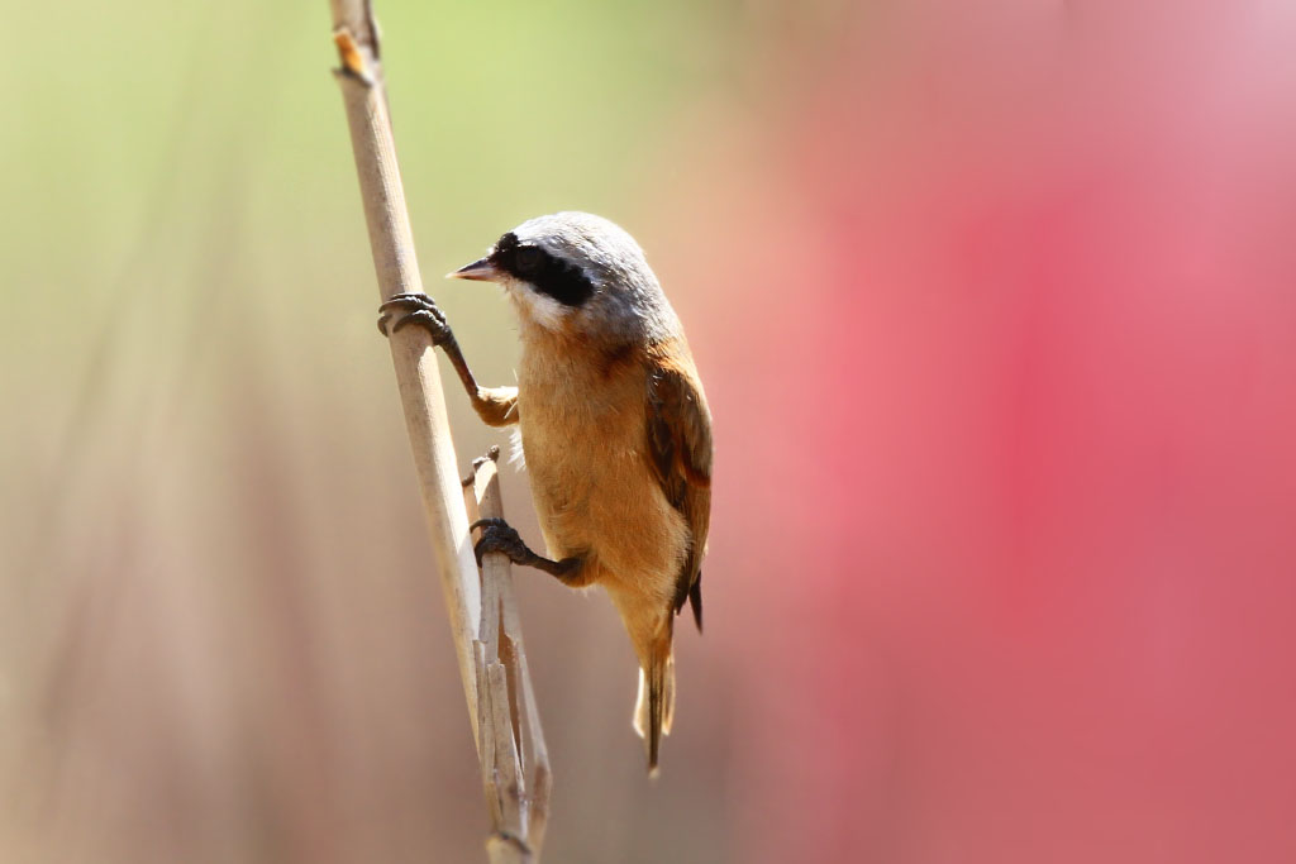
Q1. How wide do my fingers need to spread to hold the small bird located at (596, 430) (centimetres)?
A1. 4.5 centimetres

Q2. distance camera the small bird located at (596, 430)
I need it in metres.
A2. 0.255 metres

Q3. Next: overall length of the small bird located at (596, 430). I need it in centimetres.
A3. 9.8 centimetres

